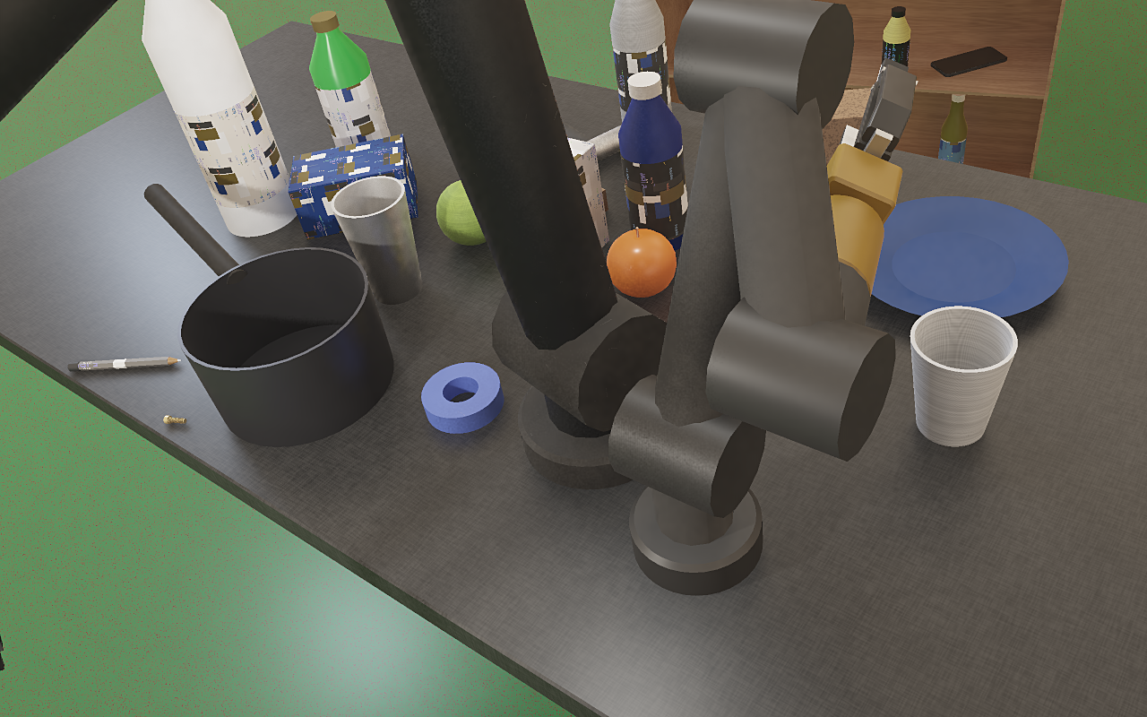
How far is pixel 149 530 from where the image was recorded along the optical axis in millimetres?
2005

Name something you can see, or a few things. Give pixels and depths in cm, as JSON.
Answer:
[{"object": "box", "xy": [341, 170], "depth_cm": 109.3}, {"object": "bottle", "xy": [345, 84], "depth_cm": 114.6}]

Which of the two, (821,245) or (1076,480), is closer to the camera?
(821,245)

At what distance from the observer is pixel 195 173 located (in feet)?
4.199

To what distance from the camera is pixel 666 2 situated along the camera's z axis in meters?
2.415

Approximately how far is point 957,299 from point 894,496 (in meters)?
0.235

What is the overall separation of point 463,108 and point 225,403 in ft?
1.353

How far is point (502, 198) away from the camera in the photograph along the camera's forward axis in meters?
0.613

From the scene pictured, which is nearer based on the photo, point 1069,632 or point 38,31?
point 38,31

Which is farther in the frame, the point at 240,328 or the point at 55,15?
the point at 240,328

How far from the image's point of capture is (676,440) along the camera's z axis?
62.3 centimetres

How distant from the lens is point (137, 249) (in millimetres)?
1159

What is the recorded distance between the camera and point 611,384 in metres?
0.720

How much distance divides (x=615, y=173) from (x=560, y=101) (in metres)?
0.203

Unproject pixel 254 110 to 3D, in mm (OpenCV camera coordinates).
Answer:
(-346, -269, 1072)

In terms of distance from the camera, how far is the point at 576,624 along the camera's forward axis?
693mm

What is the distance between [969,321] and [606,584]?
0.338 meters

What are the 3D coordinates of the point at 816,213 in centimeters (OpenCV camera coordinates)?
(13.2, -7.8, 53.5)
